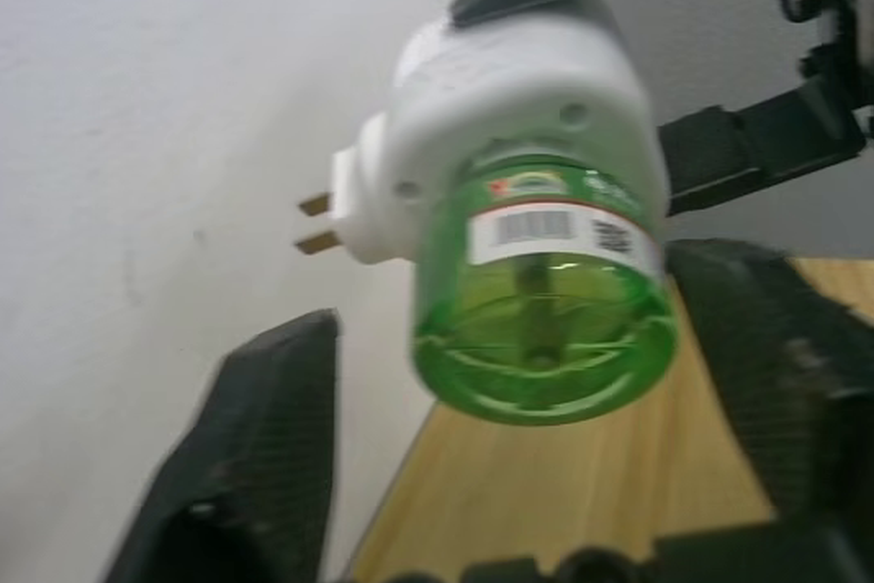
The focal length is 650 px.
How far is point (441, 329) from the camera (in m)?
0.098
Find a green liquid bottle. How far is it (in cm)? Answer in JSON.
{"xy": [547, 356], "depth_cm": 10.0}
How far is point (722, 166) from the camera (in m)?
0.162
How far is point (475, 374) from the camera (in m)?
0.103
